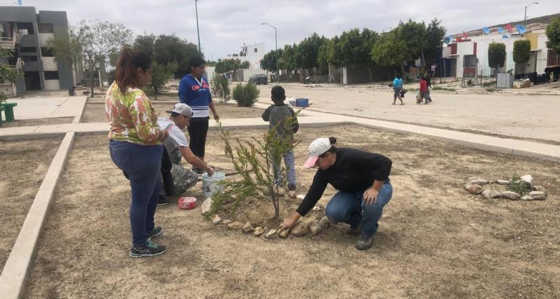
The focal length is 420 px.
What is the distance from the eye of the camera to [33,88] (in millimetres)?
45750

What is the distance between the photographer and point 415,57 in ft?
156

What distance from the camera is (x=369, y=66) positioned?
52.1m

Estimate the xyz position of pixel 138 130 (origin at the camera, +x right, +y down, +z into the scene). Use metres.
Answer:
(-0.97, -0.13, 2.86)

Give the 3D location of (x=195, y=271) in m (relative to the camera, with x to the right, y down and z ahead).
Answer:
(-0.63, 0.91, 3.13)

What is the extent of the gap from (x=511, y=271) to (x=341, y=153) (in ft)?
4.94

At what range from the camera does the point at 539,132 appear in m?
9.67

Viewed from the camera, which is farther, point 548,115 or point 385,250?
point 548,115

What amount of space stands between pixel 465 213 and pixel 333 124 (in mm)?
7682

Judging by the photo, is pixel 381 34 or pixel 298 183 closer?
pixel 298 183

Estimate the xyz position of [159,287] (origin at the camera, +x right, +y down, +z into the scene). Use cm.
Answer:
(-84, 96, 291)

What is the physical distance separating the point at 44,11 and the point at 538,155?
2053 inches

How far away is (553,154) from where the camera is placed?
677 cm

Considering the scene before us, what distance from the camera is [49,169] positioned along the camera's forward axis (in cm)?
611

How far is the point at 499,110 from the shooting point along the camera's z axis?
15.3m

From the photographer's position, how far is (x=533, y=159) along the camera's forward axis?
6836 mm

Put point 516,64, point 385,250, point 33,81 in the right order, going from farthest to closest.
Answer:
point 33,81 → point 516,64 → point 385,250

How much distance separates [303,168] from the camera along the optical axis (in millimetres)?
6469

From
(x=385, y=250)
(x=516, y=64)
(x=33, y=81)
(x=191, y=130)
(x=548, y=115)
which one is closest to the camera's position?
(x=385, y=250)

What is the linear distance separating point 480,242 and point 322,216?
1.44 metres

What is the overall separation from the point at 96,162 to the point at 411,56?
4473 cm

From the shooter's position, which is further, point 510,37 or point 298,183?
point 510,37

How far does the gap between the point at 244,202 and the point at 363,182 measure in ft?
5.36
